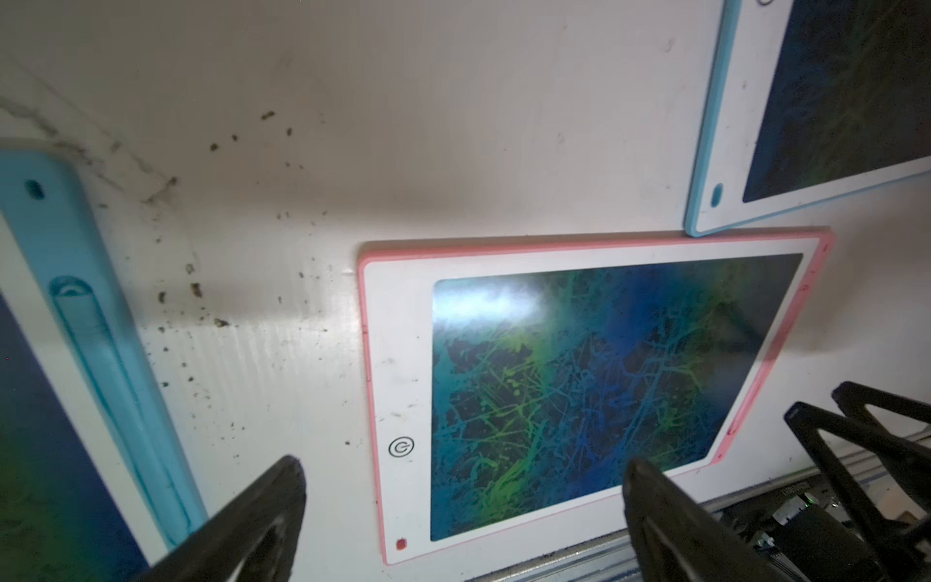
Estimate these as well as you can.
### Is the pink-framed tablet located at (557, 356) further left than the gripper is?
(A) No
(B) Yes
(A) No

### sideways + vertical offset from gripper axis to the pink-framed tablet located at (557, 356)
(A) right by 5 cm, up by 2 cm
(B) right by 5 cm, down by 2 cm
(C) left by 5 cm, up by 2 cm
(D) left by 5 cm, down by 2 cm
(B) right by 5 cm, down by 2 cm

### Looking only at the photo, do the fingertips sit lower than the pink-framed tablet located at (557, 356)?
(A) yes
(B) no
(A) yes

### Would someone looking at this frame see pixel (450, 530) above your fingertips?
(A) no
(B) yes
(A) no

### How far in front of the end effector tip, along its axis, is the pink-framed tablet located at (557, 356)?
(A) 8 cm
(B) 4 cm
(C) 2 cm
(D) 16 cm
(A) 8 cm

